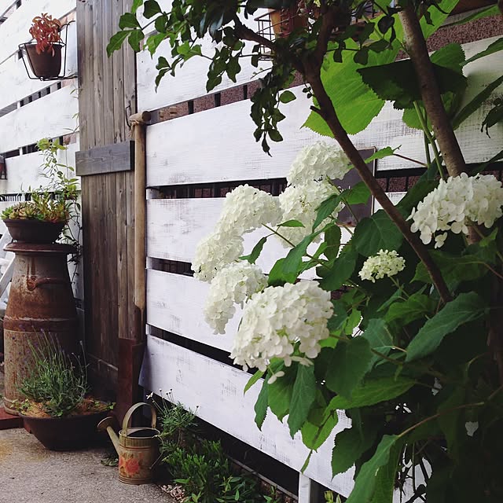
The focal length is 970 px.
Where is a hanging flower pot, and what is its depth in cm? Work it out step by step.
Pixel: (44, 60)
Opposite edges: (22, 45), (60, 71)
Size in the image = √((60 − 22)² + (71 − 45)²) = 46 px
Actual size ≈ 20.1 cm
Distance = focal length × actual size ÷ size in the image = 970 × 20.1 ÷ 46 = 423.8 cm
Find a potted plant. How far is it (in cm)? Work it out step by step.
Pixel: (59, 399)
Opposite edges: (39, 339), (75, 448)
Size in the image = √((75 − 39)² + (448 − 339)²) = 115 px
Actual size ≈ 44.5 cm
Distance = focal length × actual size ÷ size in the image = 970 × 44.5 ÷ 115 = 375.3 cm
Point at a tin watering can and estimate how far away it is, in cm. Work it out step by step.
Pixel: (134, 447)
Opposite edges: (130, 409), (140, 483)
Size in the image = √((140 − 130)² + (483 − 409)²) = 75 px
Actual size ≈ 26.4 cm
Distance = focal length × actual size ÷ size in the image = 970 × 26.4 ÷ 75 = 341.4 cm
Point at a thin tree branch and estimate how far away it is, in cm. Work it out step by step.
Pixel: (370, 179)
Opposite edges: (304, 64), (448, 299)
Size in the image = √((448 − 304)² + (299 − 64)²) = 276 px
Actual size ≈ 57.8 cm
Distance = focal length × actual size ÷ size in the image = 970 × 57.8 ÷ 276 = 203.1 cm
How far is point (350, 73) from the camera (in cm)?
224.2
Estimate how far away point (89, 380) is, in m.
4.103
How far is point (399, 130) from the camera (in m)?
2.565
